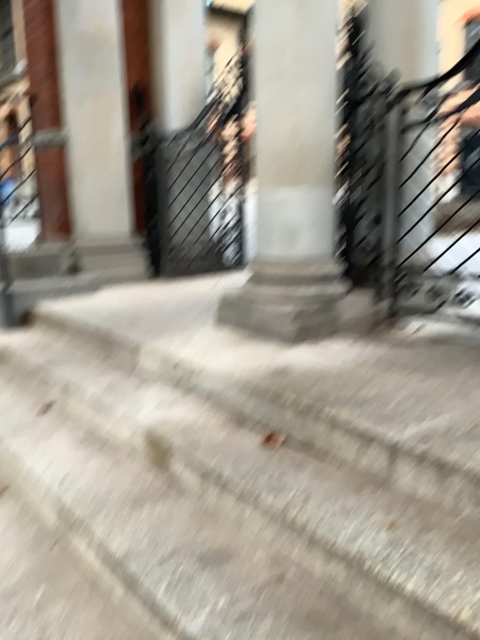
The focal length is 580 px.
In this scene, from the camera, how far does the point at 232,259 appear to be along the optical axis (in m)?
4.88

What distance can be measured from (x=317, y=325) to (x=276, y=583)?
1401 millimetres

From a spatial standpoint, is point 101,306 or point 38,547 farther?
point 101,306

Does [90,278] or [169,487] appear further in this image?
[90,278]

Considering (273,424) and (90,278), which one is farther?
(90,278)

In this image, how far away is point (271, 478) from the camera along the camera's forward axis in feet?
5.49

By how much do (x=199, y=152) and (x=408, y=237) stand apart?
8.26 feet

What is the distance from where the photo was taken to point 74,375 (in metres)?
2.78

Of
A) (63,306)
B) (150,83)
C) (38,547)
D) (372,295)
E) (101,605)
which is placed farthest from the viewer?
(150,83)

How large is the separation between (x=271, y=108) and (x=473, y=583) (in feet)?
6.63

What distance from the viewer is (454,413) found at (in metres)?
1.75

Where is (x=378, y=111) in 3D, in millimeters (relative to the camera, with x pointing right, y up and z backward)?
(695, 1048, -2931)

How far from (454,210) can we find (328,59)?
86 cm

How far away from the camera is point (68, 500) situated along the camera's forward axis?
187 centimetres

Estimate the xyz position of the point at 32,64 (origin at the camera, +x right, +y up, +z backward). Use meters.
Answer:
(-1.50, 1.85, -4.25)

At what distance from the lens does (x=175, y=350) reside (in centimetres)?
265

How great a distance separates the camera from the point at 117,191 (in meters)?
4.42

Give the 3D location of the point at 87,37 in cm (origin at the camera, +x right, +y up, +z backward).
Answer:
(-106, 197, -409)

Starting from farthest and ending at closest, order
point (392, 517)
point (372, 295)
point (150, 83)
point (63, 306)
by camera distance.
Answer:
point (150, 83)
point (63, 306)
point (372, 295)
point (392, 517)

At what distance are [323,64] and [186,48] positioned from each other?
2.40 m

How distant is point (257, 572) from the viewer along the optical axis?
1.49 meters

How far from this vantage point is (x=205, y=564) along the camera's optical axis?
1531mm

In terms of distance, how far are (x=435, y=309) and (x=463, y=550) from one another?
1.56 meters
